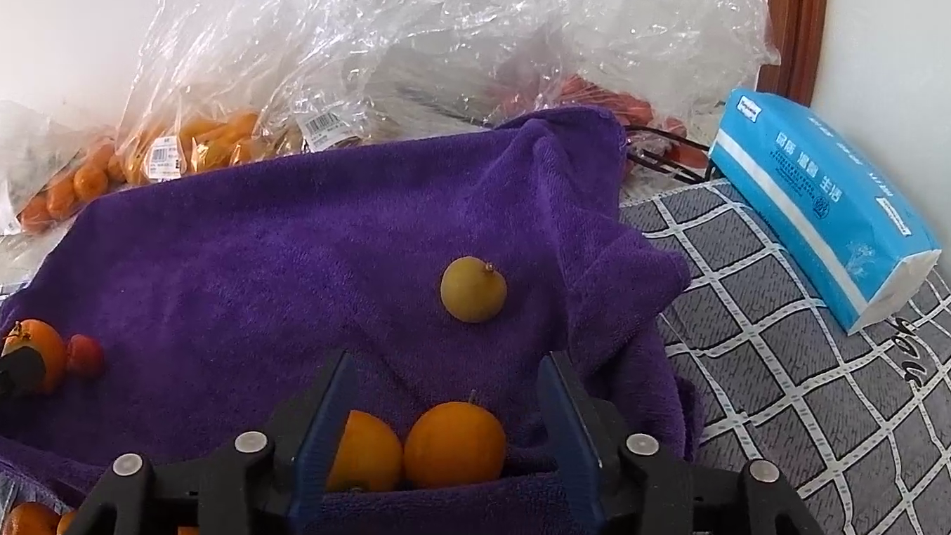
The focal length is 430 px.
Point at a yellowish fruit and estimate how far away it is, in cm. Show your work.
Position in the image: (471, 290)
Edge pixels: (442, 276), (503, 305)
Size in the image = √((503 - 442)² + (305 - 276)²) = 68 px
Real size ≈ 2.8 cm
Distance from the camera = focal length × real size / size in the image = 430 × 2.8 / 68 = 17.7 cm
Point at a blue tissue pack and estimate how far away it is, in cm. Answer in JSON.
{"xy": [807, 213], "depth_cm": 16.9}
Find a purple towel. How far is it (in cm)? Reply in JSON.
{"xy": [218, 286], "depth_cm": 21.4}
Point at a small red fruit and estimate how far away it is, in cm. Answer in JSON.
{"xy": [85, 353], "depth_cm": 15.7}
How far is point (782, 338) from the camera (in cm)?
14.8
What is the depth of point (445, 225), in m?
0.24
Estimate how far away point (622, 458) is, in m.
0.07
